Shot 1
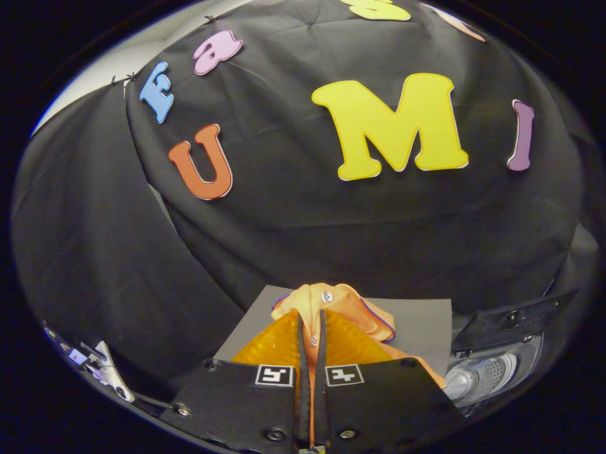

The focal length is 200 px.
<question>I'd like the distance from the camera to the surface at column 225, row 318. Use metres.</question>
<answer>0.964 meters</answer>
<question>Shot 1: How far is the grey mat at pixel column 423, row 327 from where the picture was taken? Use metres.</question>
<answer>0.233 meters</answer>
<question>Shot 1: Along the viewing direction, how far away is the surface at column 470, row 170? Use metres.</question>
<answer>0.398 meters</answer>
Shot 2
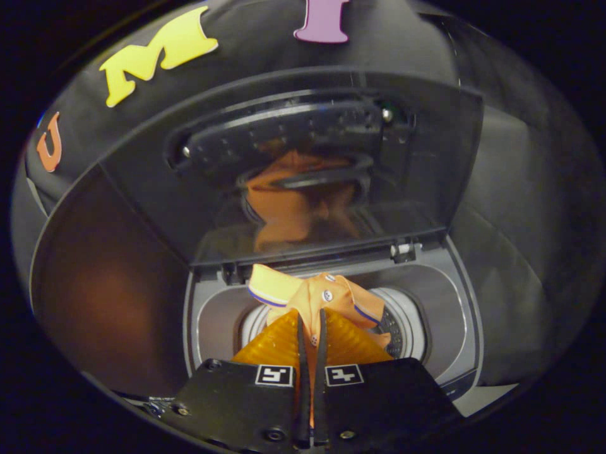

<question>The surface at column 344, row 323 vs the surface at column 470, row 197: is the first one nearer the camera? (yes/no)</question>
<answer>Yes</answer>
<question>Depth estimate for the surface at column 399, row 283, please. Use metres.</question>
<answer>0.223 meters</answer>
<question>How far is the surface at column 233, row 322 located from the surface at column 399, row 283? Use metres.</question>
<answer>0.220 meters</answer>
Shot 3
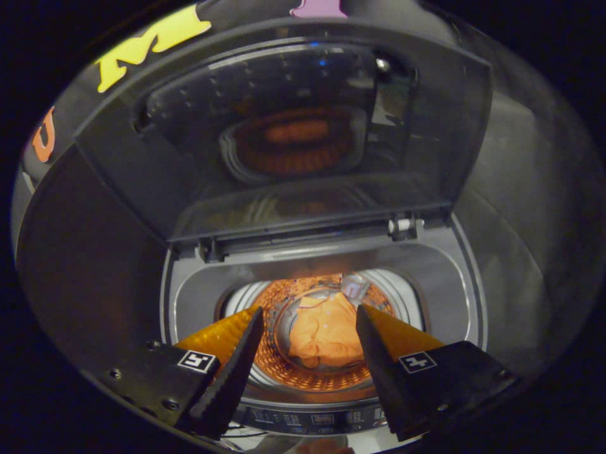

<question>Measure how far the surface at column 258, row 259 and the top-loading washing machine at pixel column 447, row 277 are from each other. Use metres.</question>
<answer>0.194 meters</answer>
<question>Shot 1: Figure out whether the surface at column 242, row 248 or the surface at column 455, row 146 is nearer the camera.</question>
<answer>The surface at column 455, row 146</answer>
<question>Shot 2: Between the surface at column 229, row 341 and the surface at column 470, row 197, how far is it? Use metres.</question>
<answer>0.650 meters</answer>
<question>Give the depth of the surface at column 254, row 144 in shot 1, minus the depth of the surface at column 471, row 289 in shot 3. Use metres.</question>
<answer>0.418 meters</answer>
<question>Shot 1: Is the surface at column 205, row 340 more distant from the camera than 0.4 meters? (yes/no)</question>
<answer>Yes</answer>
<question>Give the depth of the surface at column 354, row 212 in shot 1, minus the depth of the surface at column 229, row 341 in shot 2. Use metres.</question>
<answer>0.396 meters</answer>
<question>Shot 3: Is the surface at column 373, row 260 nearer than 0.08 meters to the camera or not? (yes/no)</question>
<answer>No</answer>
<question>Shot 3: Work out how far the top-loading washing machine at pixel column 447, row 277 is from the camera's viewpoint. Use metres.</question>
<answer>0.163 meters</answer>
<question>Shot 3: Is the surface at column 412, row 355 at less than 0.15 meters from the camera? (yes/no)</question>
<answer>Yes</answer>
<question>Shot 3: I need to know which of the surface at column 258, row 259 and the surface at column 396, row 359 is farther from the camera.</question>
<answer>The surface at column 258, row 259</answer>
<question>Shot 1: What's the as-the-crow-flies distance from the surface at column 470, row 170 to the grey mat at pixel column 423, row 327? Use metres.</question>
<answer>0.486 meters</answer>
